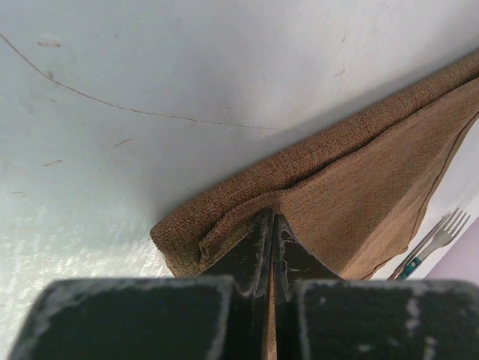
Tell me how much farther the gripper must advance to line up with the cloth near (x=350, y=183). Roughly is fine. Roughly 2 cm.
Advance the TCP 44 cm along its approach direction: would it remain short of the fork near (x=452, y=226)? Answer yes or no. No
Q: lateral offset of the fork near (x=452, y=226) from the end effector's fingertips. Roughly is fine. About 28 cm to the right, I think.
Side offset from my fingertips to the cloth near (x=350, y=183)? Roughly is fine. Close to 4 cm to the right.
